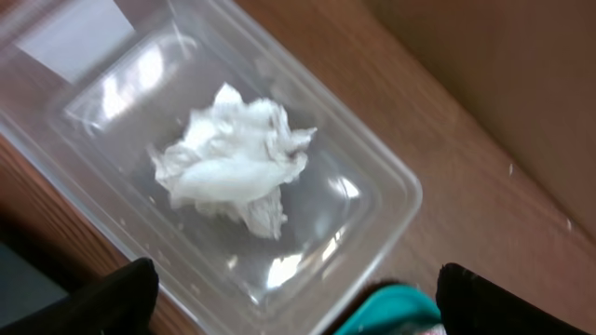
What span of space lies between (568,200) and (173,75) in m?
0.466

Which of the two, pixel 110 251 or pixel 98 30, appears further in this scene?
pixel 110 251

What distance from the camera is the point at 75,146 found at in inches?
12.06

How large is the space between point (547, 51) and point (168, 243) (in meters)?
0.383

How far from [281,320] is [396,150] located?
22.3cm

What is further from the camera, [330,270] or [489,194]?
[489,194]

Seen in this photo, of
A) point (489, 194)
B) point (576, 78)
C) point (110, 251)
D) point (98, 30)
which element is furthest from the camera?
point (489, 194)

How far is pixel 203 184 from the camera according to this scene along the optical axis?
27.9 centimetres

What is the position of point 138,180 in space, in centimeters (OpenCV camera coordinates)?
(-16.5, 1.3, 30.8)

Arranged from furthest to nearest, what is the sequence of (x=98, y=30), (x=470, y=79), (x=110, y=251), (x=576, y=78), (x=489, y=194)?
(x=489, y=194), (x=470, y=79), (x=110, y=251), (x=98, y=30), (x=576, y=78)

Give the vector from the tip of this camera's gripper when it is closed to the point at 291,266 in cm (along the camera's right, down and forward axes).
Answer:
(-0.7, 6.8, 21.8)

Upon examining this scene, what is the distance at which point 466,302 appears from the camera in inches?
3.16

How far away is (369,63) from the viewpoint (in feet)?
1.186

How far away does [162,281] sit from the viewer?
0.296 m

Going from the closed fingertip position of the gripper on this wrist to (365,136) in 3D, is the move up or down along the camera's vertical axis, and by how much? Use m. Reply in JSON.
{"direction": "up", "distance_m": 0.059}

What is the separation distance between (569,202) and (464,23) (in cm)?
23.9

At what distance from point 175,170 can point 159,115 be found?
0.243ft

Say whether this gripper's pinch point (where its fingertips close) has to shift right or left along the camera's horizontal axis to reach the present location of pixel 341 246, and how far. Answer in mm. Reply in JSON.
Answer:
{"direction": "right", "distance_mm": 46}

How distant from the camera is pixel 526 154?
34.3cm

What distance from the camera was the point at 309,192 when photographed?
326 millimetres

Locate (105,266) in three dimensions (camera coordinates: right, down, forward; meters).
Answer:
(-0.192, 0.098, 0.297)

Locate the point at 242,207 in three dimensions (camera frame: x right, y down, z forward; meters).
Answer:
(-0.055, 0.039, 0.295)

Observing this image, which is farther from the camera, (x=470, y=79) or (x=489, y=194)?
(x=489, y=194)

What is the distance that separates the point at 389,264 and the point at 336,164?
124mm

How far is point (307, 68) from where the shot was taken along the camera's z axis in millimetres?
352

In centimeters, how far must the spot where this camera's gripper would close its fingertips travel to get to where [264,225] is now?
21.4

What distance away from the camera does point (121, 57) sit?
319mm
